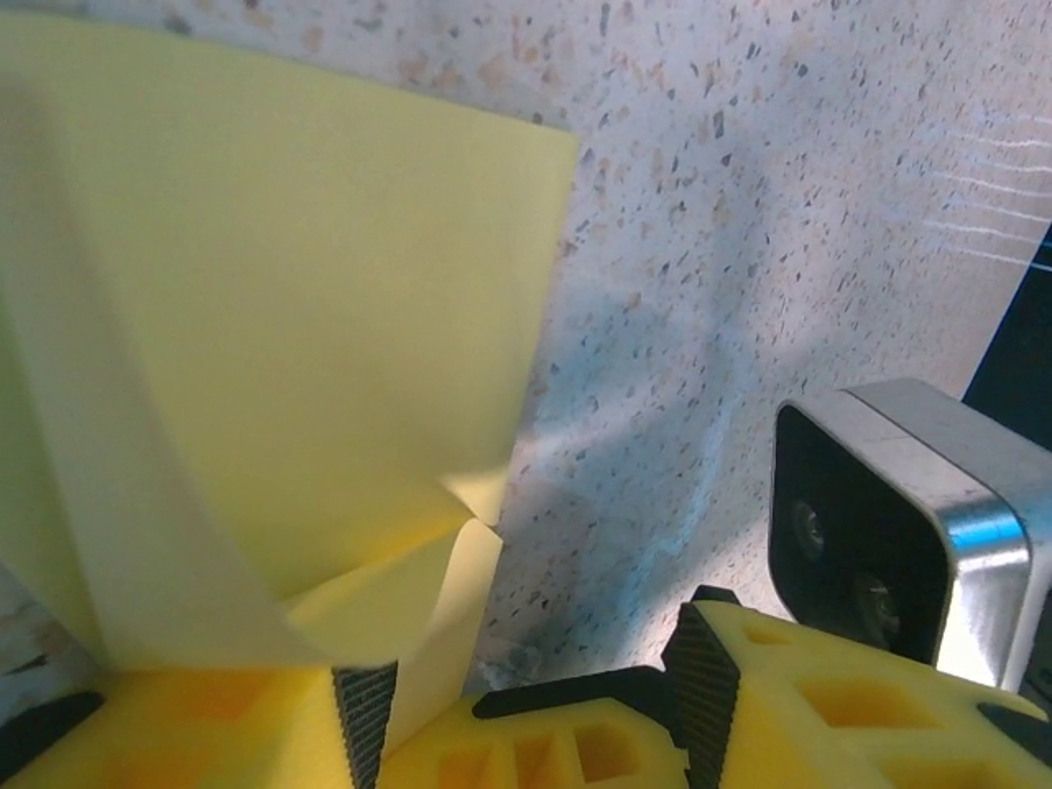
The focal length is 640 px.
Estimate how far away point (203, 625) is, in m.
0.067
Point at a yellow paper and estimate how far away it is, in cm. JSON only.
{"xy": [275, 267], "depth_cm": 6.0}
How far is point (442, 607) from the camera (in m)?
0.101
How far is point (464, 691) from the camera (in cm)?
12.3
